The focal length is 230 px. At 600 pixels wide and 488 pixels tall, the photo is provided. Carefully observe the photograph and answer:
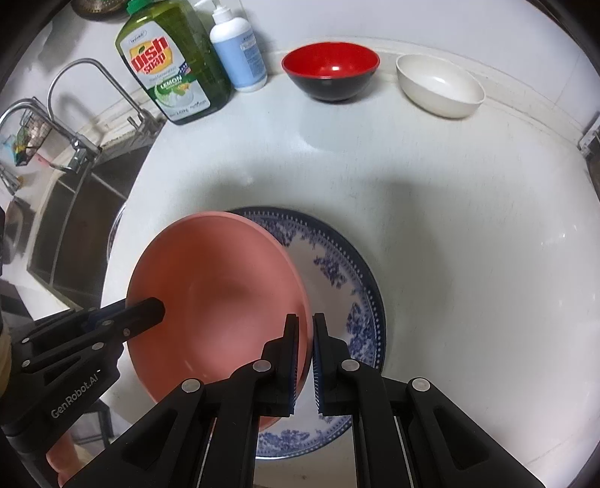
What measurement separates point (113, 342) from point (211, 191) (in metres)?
0.20

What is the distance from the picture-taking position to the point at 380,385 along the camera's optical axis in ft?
0.20

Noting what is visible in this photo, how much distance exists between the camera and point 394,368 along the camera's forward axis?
0.16 m

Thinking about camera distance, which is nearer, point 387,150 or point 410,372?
point 410,372

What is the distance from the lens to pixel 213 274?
158 millimetres

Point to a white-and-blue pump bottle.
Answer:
(239, 52)

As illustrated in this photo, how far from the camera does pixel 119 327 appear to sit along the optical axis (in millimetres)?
95

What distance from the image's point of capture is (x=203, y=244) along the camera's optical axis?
14.6 cm

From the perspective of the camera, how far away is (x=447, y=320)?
0.16m

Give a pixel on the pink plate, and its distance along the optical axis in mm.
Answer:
(217,299), 156 mm

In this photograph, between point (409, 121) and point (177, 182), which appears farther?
point (177, 182)

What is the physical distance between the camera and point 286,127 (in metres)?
0.26

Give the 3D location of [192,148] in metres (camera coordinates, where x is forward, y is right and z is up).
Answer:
(0.284, -0.152, 0.137)

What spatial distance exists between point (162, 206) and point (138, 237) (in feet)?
0.17

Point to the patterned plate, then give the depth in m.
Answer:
(345, 285), 0.166 m

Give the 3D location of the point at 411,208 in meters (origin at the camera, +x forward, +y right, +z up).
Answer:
(0.201, 0.106, 0.035)

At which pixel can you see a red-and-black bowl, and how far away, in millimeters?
(330, 69), 259 millimeters

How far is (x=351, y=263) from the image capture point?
0.17 m

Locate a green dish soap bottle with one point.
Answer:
[172,63]

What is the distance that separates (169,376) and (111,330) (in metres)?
0.06

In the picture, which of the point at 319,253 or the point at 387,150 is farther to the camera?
the point at 387,150

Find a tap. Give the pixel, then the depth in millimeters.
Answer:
[145, 121], 315 millimeters

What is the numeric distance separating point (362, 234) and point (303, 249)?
0.189ft
